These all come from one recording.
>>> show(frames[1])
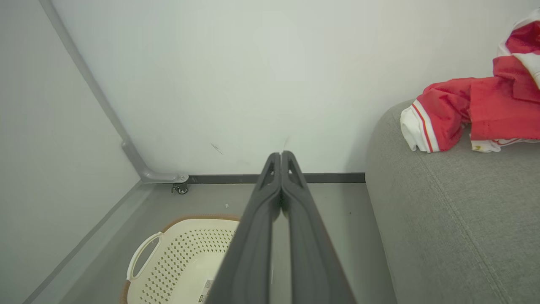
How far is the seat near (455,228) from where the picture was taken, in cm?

23.6

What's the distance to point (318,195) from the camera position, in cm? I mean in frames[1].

72.2

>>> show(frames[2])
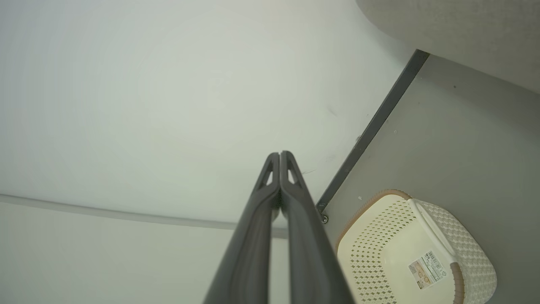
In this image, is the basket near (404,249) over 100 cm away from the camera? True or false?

False.

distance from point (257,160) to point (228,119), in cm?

18.1

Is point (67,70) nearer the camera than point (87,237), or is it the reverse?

point (67,70)

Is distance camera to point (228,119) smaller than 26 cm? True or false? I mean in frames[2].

False.

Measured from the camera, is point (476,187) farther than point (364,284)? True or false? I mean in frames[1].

False.

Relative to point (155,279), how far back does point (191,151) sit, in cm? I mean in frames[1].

30.6

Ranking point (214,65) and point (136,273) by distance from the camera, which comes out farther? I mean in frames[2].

point (136,273)

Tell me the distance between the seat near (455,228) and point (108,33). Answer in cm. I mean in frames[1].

86.4

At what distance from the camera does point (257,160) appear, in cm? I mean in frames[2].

71.1

